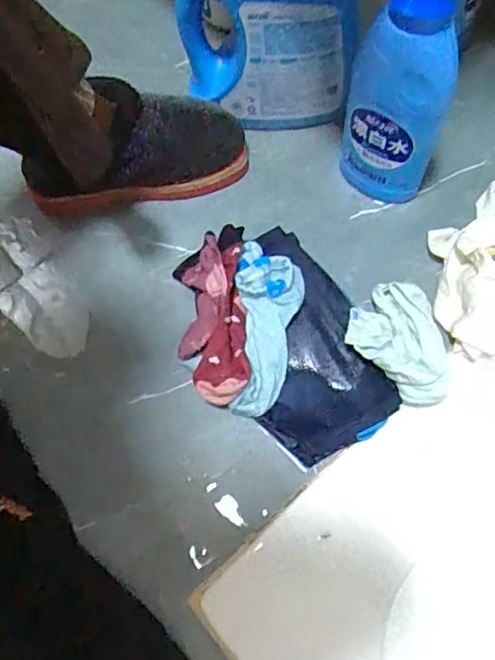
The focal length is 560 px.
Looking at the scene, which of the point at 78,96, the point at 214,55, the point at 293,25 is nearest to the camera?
the point at 78,96

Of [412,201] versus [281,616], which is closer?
[281,616]

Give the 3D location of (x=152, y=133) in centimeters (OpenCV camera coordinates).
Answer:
(-9.3, -19.2, 54.7)

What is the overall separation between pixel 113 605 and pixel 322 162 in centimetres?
48.5

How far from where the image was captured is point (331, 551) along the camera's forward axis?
0.481 meters

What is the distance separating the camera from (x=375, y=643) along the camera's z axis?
1.490 feet

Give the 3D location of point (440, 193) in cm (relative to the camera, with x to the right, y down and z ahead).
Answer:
(20.4, -14.4, 59.4)

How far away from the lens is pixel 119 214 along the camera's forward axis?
0.599 meters

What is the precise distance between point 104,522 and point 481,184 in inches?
19.87

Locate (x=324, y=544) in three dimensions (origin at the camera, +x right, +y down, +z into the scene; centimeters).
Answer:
(6.6, 18.2, 48.3)

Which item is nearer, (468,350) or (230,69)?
(468,350)

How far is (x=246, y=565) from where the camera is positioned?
19.04 inches

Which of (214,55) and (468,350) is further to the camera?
(214,55)

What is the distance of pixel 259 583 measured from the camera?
0.479 meters

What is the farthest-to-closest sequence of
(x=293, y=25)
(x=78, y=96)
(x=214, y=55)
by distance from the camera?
1. (x=214, y=55)
2. (x=293, y=25)
3. (x=78, y=96)

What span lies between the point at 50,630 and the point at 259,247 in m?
0.388

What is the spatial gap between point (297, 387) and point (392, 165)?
23.1cm

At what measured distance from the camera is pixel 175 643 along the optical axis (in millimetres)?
470

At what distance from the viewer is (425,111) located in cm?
48.2

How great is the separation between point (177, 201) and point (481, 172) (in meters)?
0.326

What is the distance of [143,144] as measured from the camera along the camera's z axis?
1.812 feet

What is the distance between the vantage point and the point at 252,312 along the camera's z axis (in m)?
0.530

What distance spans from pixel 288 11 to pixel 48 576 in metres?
0.544
